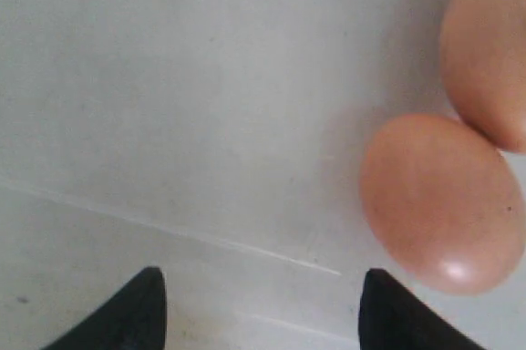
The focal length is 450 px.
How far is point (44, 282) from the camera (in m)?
0.147
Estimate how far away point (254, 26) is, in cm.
13.9
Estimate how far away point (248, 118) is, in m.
0.145
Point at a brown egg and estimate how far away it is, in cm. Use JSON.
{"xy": [444, 201], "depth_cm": 11.1}
